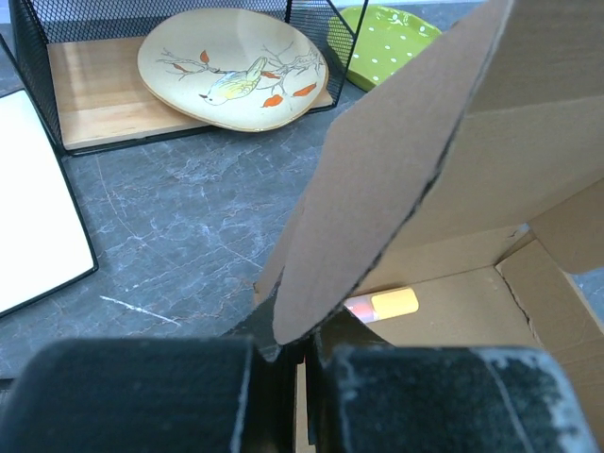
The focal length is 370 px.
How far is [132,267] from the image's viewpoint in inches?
12.12

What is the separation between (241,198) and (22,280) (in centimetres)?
18.5

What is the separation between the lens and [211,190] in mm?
360

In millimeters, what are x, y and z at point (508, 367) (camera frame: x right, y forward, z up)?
(18, 32, -12)

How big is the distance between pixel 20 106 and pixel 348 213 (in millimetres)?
400

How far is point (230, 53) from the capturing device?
0.430 metres

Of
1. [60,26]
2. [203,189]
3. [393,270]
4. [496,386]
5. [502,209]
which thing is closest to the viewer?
[496,386]

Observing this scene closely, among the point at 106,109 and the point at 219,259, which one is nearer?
the point at 219,259

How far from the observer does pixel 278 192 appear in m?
0.373

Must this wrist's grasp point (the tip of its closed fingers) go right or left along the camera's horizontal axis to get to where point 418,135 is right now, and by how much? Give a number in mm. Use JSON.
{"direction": "right", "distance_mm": 20}

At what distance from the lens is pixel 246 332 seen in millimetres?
83

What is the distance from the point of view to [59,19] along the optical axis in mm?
445

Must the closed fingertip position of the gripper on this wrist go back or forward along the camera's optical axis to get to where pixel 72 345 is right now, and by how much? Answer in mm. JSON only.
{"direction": "back", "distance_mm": 115}

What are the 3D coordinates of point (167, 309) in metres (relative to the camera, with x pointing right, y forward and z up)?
(-0.112, 0.296, -0.065)

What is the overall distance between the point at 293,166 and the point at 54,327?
0.254 meters

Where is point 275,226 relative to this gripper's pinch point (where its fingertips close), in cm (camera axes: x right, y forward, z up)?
(-2.9, 20.3, 1.9)

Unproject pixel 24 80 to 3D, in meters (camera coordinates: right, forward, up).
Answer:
(-0.213, 0.275, 0.111)

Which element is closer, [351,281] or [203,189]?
[351,281]

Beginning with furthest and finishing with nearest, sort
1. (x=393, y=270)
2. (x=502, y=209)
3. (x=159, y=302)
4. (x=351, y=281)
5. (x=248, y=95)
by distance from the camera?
(x=248, y=95) > (x=393, y=270) > (x=159, y=302) > (x=502, y=209) > (x=351, y=281)

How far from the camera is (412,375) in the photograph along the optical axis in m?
0.032

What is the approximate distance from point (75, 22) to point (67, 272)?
0.349 m

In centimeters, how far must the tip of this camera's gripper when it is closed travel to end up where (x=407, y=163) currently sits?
9.5

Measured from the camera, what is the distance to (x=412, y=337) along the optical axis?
320 mm

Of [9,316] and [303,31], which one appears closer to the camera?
[9,316]

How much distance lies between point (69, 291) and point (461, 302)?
0.338 m

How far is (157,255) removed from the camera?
318 mm

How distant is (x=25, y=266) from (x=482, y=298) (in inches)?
15.37
